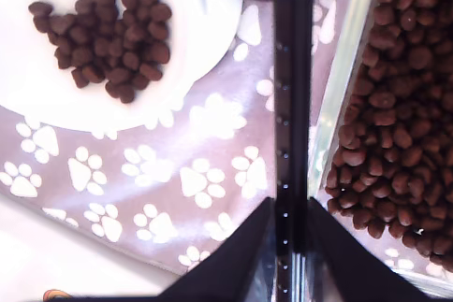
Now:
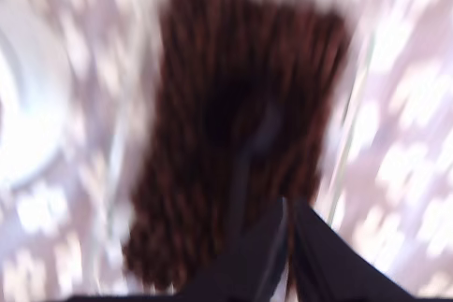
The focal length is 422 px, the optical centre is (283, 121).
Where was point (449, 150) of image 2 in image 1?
out of view
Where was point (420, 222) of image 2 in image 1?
out of view
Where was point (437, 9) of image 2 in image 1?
out of view
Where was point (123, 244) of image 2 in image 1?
[327, 185]
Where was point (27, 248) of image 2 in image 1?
[205, 161]
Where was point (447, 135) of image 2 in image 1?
out of view
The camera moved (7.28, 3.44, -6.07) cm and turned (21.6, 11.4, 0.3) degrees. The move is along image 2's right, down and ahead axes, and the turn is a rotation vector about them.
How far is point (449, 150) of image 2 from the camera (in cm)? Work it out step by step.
Match in image 1: out of view, so can't triangulate
Estimated depth ≈ 27.1 cm
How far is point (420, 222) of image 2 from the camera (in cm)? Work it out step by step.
Match in image 1: out of view, so can't triangulate
Estimated depth ≈ 27.5 cm
